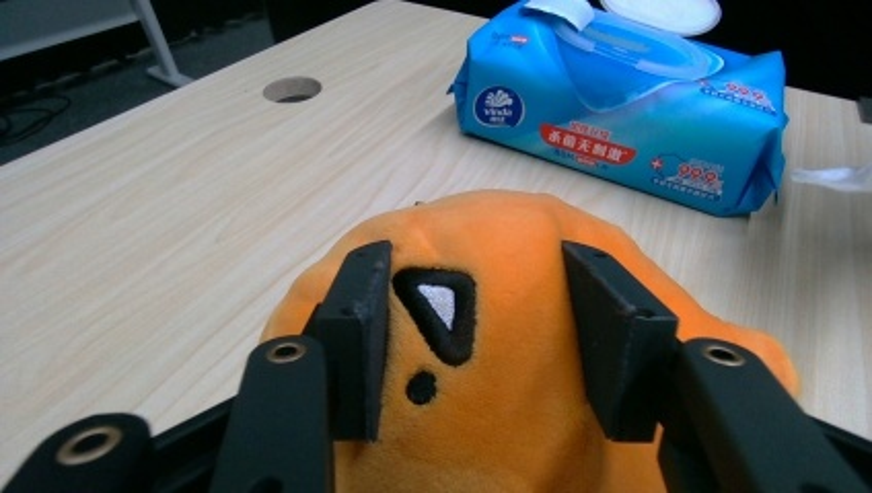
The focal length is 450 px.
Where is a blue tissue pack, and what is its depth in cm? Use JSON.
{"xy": [642, 107], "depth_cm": 25.5}
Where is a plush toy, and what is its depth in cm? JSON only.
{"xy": [488, 428], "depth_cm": 8.7}
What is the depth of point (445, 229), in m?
0.097
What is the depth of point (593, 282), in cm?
8.7
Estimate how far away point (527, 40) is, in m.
0.286
